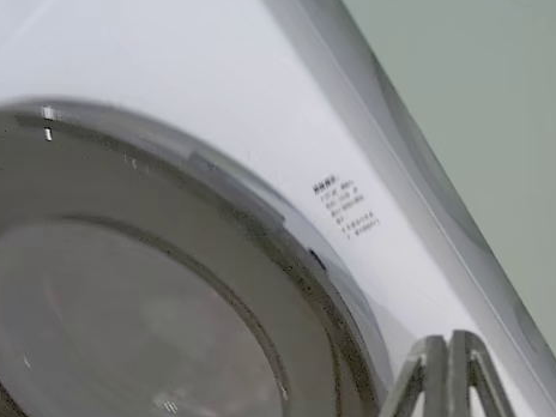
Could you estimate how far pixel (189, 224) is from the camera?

It's 44.9 cm away.

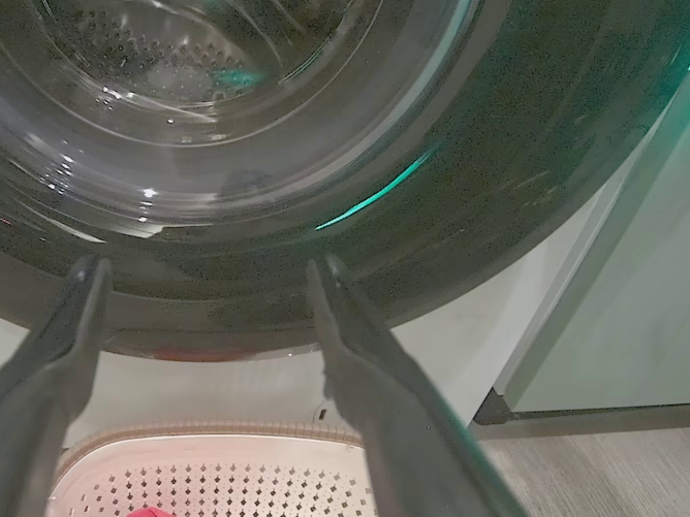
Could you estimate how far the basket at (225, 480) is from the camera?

It's 44.2 cm away.

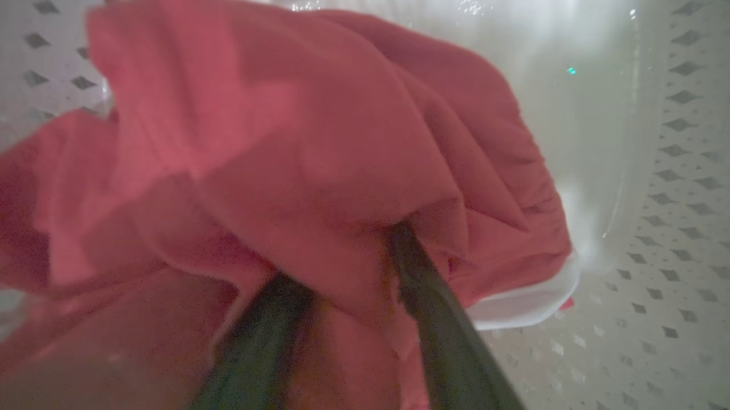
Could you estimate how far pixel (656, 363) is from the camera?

It's 12.2 cm away.

